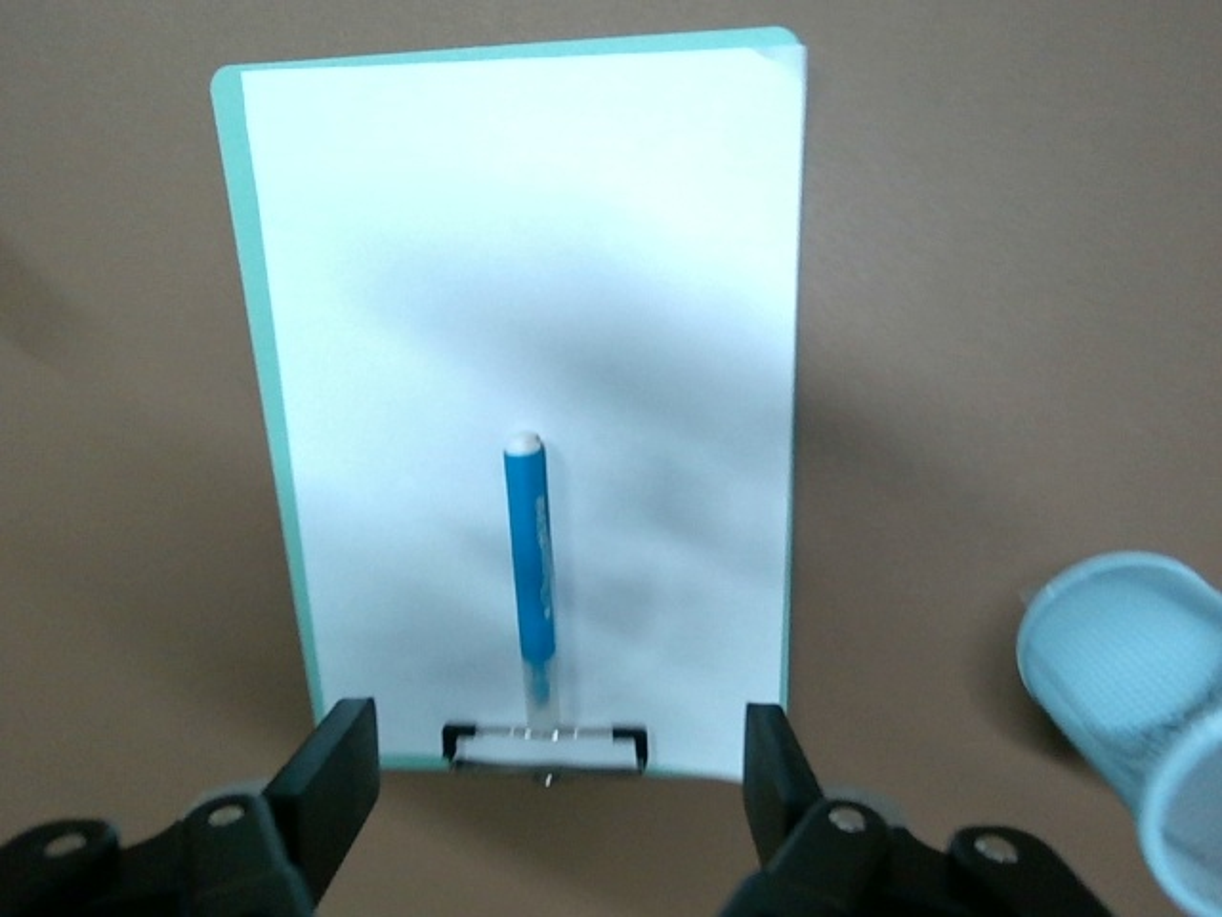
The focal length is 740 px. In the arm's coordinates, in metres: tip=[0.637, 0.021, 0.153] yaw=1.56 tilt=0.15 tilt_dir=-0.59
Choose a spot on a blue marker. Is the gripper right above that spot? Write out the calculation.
Blue marker: at (524, 449)
Where the gripper would land: (616, 516)
Error right in the picture: about -0.036 m
Error up in the picture: about 0.031 m
Picture right, in the arm's axes = (cos(yaw), sin(yaw)) = (cos(1.56), sin(1.56)) = (0.011, 1.000)
Picture up, in the arm's axes = (-sin(yaw), cos(yaw)) = (-1.000, 0.011)
Move = error right * picture right + error up * picture up = -0.036 * (0.011, 1.000) + 0.031 * (-1.000, 0.011) = (-0.031, -0.036) m
Target = tip + move = (0.637, 0.021) + (-0.031, -0.036) = (0.606, -0.015) m
Distance to move = sqrt((-0.031)^2 + (-0.036)^2) = 0.048 m
Lined up (within 0.02 m)? 0.048 >= 0.02, so no
